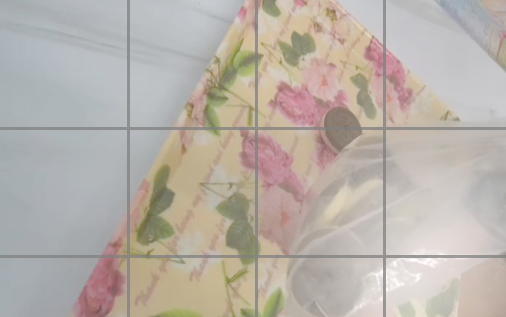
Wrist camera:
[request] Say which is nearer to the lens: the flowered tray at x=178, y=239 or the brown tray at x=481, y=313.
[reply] The flowered tray is nearer the lens.
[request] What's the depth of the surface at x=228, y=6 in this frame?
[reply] The surface at x=228, y=6 sits about 27.6 cm away.
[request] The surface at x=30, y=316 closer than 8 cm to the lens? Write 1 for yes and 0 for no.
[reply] 0
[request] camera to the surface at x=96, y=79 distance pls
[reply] The depth is 21.6 cm.
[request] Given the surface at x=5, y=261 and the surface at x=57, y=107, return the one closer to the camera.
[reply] The surface at x=5, y=261 is nearer.
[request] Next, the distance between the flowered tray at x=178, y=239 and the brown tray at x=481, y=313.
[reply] roughly 23.7 cm
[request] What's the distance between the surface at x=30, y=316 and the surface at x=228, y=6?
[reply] Best guess: 19.8 cm.
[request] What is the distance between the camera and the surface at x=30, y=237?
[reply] It's roughly 17.6 cm from the lens.
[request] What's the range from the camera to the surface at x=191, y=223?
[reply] About 20.4 cm from the camera.
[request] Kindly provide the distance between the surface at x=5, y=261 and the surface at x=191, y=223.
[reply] Roughly 7.5 cm in a straight line.
